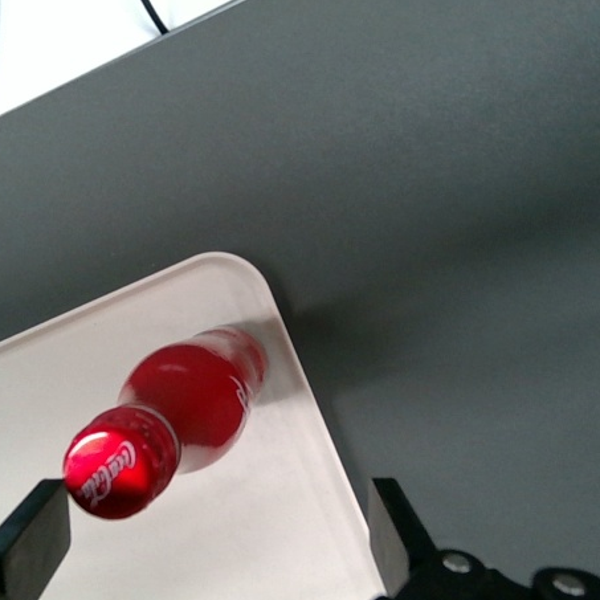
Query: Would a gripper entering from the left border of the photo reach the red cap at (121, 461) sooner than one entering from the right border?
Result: Yes.
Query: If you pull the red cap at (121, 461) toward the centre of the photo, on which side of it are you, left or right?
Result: Right.
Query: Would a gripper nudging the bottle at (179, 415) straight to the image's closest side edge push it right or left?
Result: Left.
